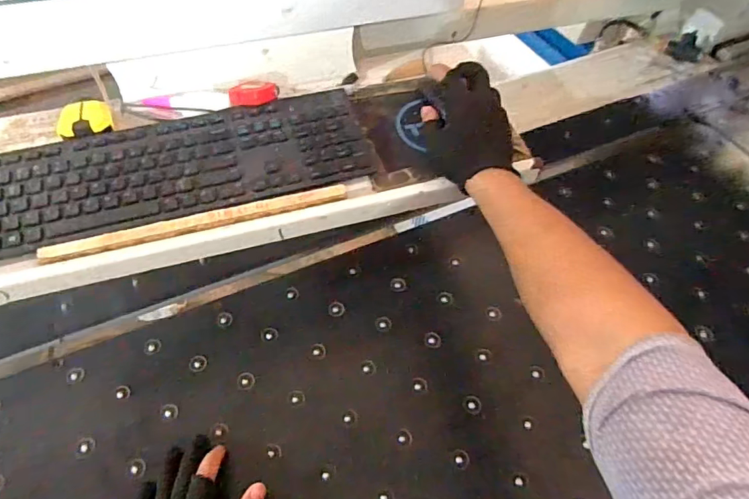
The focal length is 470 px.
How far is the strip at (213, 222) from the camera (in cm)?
48.9
